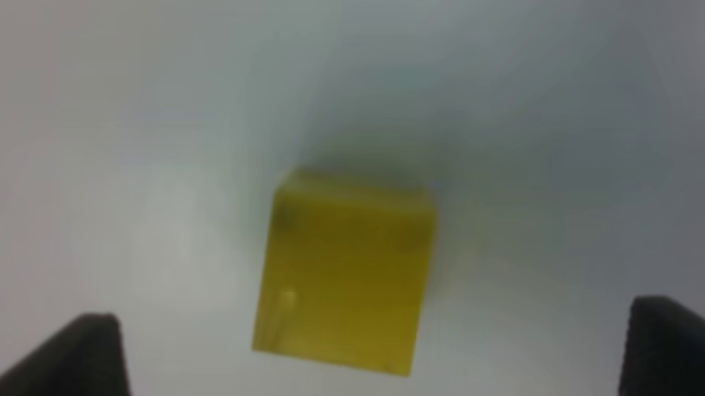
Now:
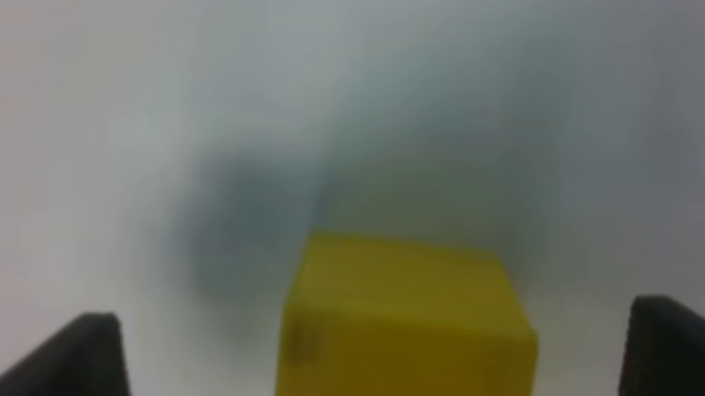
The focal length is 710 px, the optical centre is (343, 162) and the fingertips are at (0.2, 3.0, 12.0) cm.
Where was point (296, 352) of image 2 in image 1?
[281, 223]
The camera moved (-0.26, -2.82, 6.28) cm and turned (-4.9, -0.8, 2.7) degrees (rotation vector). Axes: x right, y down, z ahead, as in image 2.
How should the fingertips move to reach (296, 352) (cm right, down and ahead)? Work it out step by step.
Match in image 1: (281, 223)
Lens distortion: small
Corrected for the turn = (281, 223) rotated by (4.9, 0.8, -2.7) degrees = (293, 165)
Disparity in y = 165 - 352 = -187 px
Pixels from centre = 165 - 162 = 3 px
Depth = (focal length * move down - pixels from centre * move ahead) / disparity = (710 * (-2.82) - 3 * 6.28) / (-187) = (-2002.2 - 18.84) / (-187) = -2021.04 / (-187) = 10.8 cm
Right of the camera = (x - centre x) * depth / focal length = (296 - 343) * 10.8 / 710 = -0.7 cm
Down from the camera = (y - centre y) * depth / focal length = (352 - 162) * 10.8 / 710 = 2.9 cm
Offset = (right, down, depth) - fingertips = (-0.7, 2.9, 10.8) - (0.2, 3.0, 12.0) = (-0.9, -0.1, -1.2) cm
Would the fingertips close on that exact spot? yes
